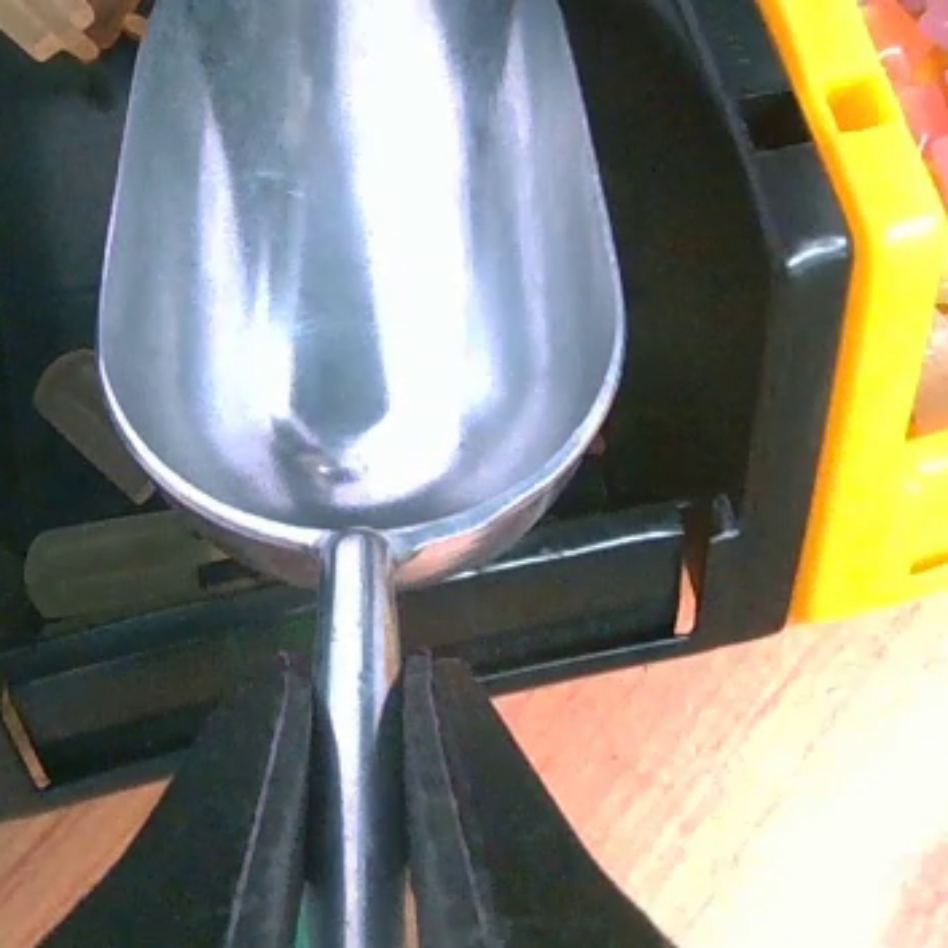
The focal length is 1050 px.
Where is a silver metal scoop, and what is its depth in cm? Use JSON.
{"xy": [366, 304], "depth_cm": 11.6}
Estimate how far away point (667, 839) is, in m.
0.168
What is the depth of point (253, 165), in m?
0.121
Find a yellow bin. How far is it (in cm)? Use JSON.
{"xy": [914, 516], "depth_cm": 14.2}
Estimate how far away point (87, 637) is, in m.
0.131
